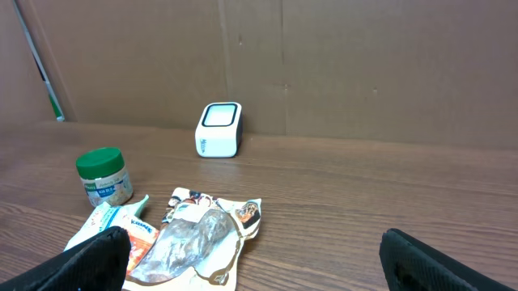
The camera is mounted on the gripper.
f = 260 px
### Looking from the camera, where would a wedge on the packet at (209, 223) stop it from drifting sideways into the green plastic lid, right or left?
left

### If the green plastic lid tows the packet at (209, 223) behind it, which way is the pair heading in the image, left or right?
left

### Viewed upside down, would the green plastic lid look lower in the photo than the packet at (209, 223)?
yes

